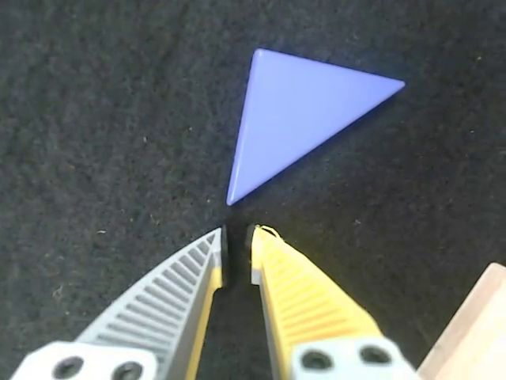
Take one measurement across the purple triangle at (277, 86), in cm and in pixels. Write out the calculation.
Physical span ≈ 3.5 cm
Endpoints: (254, 53), (317, 145)
Apparent span = sqrt((317 - 254)^2 + (145 - 53)^2) = 112 px
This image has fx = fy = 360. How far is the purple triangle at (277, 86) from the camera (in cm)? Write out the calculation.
Distance from the camera = focal length * physical span / apparent span = 360 * 3.5 / 112 = 11.2 cm
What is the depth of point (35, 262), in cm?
12.1
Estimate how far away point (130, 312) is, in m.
0.087
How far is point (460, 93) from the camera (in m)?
0.121
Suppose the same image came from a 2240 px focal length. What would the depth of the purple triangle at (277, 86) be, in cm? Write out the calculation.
Distance from the camera = focal length * physical span / apparent span = 2240 * 3.5 / 112 = 70.0 cm
